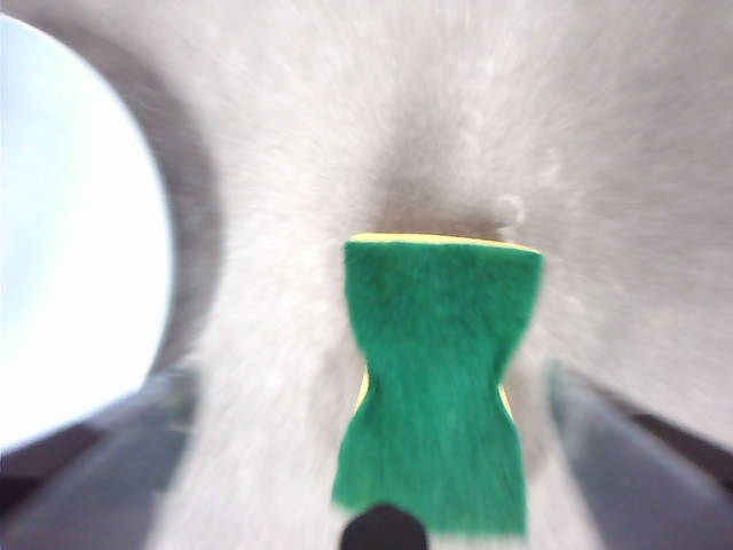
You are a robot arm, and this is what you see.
In gripper-forward terms, how far away is the sponge from the tips? Report lengths in mm. Digits only.
=> 36
What direction, left or right, puts the gripper in line with the sponge?
=> right
